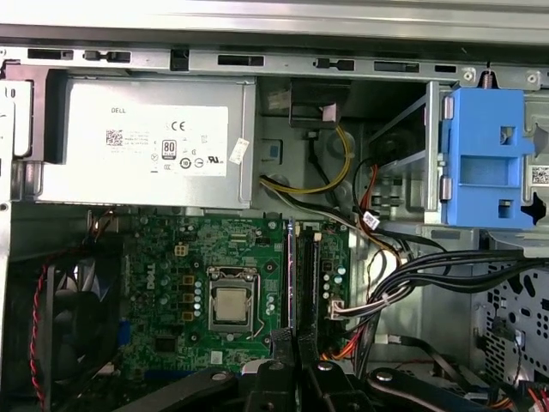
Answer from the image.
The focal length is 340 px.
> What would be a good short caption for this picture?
Inside an open desktop computer
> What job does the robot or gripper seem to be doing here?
It seems to be working on the parts inside an opened computer, with its gripper over the lower part of the case.
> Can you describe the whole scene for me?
The view looks down into an open metal computer case with a green circuit board, a silver power unit with a white label, and a fan on the left. A bright blue plastic part sits at the upper right, and bundles of black and coloured cables run across the right side. Dark gripper fingers reach in from the bottom edge.
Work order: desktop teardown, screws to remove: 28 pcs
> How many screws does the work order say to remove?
The work order says to remove 28 screws.
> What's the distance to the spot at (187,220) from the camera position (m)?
0.347
